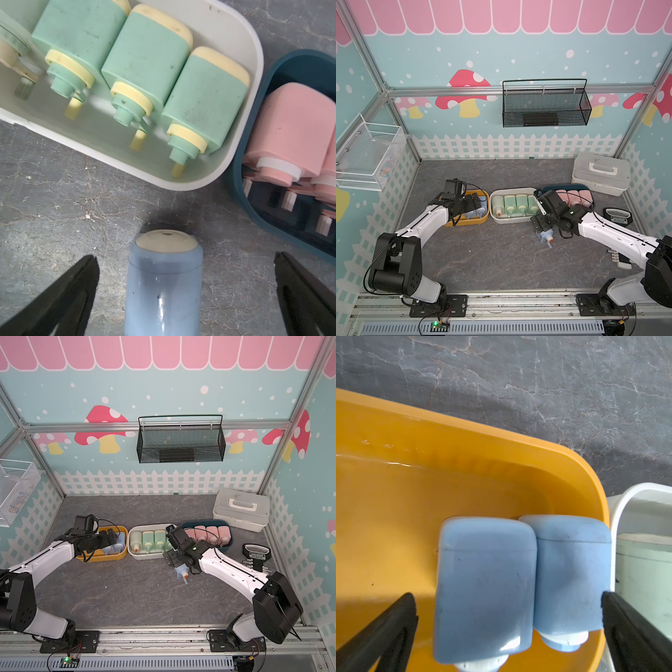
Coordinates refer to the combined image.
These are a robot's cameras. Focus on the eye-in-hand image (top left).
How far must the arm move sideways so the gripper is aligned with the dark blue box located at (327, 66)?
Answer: Right 13.7cm
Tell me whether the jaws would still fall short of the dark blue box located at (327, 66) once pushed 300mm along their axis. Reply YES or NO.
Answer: NO
